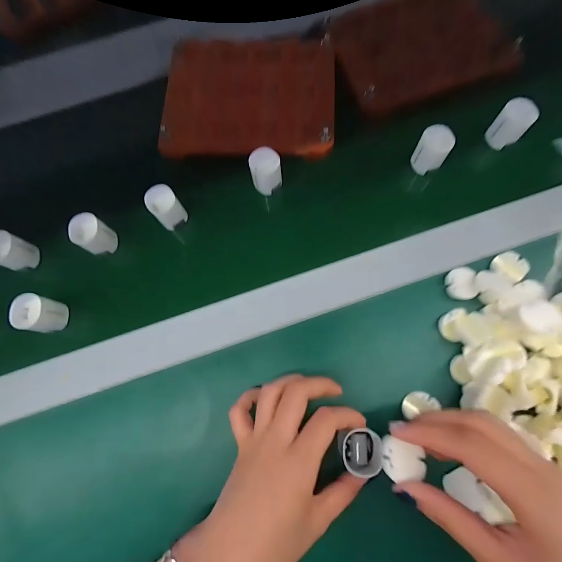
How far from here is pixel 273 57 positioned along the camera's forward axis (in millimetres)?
357

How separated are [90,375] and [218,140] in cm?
26.7

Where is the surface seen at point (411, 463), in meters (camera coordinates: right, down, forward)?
(0.081, 0.113, 0.193)

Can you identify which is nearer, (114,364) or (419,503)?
(419,503)

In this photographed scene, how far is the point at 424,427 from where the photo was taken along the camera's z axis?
0.19 metres

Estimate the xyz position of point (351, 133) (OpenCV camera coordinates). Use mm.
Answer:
(82, -171, 362)

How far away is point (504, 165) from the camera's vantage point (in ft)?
1.08

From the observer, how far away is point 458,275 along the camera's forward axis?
27.5 centimetres

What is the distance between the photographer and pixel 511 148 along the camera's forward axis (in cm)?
32.1

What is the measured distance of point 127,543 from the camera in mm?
244

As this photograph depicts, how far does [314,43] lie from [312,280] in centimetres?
27.4

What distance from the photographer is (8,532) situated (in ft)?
0.85

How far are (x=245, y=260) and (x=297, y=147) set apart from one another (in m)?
0.14

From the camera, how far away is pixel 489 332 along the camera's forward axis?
0.25 meters

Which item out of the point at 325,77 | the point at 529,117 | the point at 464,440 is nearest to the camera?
the point at 464,440

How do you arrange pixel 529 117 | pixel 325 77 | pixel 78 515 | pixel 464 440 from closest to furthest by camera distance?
pixel 464 440
pixel 78 515
pixel 529 117
pixel 325 77

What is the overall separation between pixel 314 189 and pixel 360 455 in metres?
0.28

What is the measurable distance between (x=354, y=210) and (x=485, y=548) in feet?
1.03

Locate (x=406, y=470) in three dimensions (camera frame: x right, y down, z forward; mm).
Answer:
(77, 117, 192)

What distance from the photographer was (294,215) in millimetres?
382

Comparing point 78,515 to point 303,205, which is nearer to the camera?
point 78,515

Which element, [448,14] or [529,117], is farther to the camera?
[448,14]

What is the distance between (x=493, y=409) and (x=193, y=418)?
233 mm
